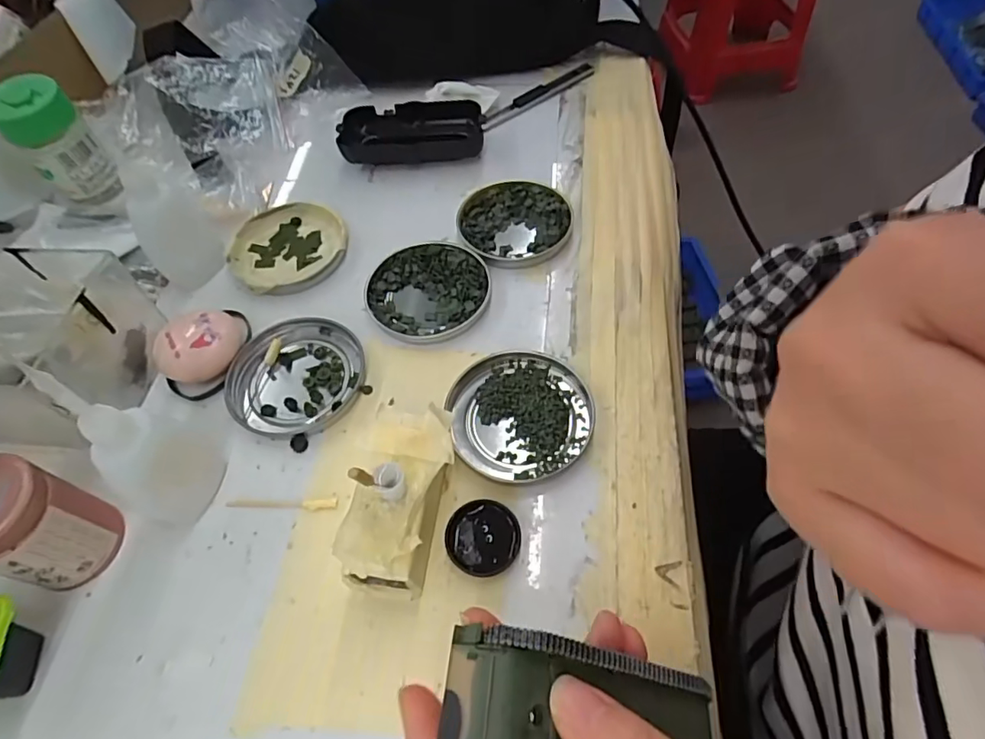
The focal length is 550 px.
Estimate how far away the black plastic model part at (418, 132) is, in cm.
42.8
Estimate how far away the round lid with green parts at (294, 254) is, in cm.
38.3
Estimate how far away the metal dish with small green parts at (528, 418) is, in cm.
30.3
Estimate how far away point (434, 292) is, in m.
0.35
